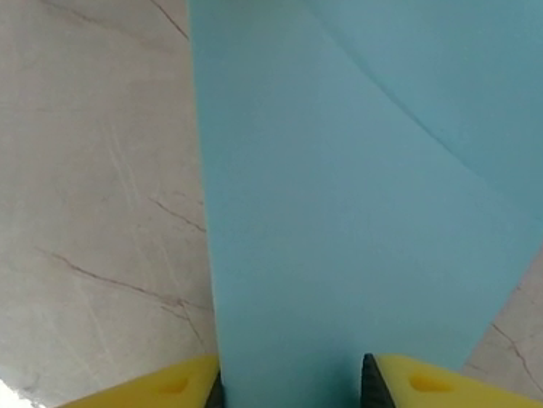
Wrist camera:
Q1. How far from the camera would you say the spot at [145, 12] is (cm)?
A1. 11.5 cm.

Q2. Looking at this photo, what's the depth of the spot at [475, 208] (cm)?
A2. Roughly 11.1 cm.

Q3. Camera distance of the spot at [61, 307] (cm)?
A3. 11.2 cm or so.

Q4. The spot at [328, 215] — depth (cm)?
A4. Approximately 11.1 cm.

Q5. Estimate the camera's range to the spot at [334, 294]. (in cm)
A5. It's 11.0 cm away.

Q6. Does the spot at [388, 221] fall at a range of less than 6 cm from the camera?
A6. No

